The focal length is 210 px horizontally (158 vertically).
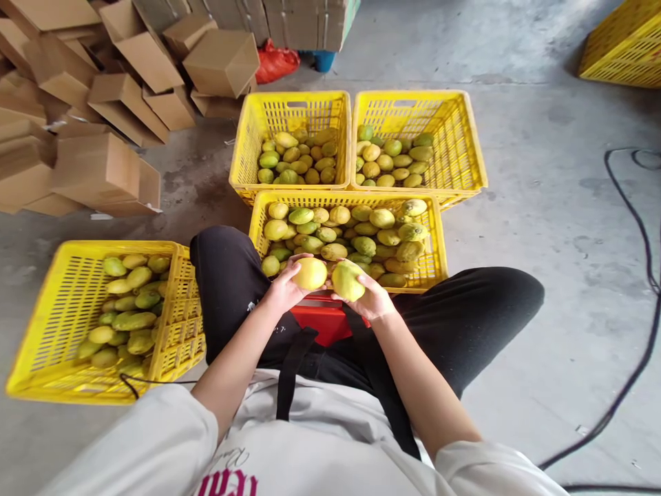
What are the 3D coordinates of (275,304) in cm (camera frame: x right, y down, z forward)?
(-9.2, 12.4, 34.3)

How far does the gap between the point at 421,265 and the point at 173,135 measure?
126.9cm

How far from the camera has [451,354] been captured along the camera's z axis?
34.8cm

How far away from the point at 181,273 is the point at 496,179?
4.036 ft

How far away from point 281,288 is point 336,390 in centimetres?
19.7

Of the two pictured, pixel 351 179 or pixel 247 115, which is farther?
pixel 247 115

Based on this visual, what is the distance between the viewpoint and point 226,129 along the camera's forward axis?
95.0cm

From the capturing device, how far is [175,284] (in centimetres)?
51.6

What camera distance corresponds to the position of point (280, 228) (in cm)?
61.2

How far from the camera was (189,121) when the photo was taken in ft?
2.884

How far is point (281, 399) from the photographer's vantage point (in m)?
0.258

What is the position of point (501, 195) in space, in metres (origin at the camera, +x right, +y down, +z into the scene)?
(0.641, -0.264, 0.951)

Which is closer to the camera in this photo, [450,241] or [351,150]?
[351,150]

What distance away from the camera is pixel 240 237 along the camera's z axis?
0.396 metres

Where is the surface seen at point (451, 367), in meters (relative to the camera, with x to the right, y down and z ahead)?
(0.170, 0.230, 0.345)

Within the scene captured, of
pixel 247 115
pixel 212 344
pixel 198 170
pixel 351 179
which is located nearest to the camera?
pixel 212 344

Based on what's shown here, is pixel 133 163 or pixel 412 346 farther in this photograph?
pixel 133 163

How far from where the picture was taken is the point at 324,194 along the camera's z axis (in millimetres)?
620

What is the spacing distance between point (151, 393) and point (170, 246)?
0.471 metres

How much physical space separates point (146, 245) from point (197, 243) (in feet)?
1.060

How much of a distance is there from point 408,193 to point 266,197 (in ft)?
1.293

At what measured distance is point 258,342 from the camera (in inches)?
12.49

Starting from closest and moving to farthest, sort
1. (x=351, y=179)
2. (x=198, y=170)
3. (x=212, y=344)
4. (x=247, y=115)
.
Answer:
(x=212, y=344) < (x=351, y=179) < (x=247, y=115) < (x=198, y=170)
